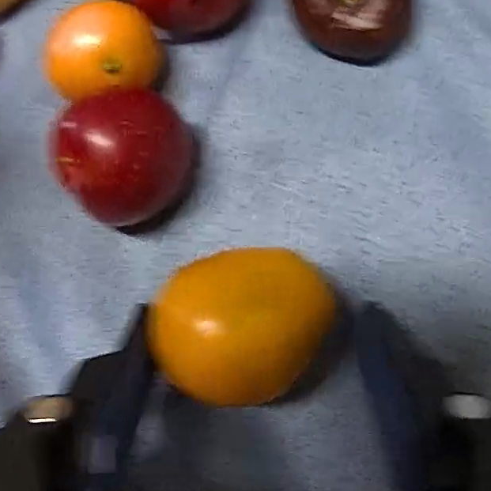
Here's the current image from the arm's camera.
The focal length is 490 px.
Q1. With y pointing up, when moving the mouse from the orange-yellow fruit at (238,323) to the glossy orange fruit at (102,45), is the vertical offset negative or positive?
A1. Positive.

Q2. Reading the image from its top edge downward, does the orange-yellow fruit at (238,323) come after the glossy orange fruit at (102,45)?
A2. Yes.

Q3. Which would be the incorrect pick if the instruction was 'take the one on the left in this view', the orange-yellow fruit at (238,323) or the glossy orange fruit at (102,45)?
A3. The orange-yellow fruit.

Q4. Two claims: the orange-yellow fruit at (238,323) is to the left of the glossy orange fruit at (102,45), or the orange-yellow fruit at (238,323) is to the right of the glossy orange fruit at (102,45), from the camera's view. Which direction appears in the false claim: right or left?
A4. Left.

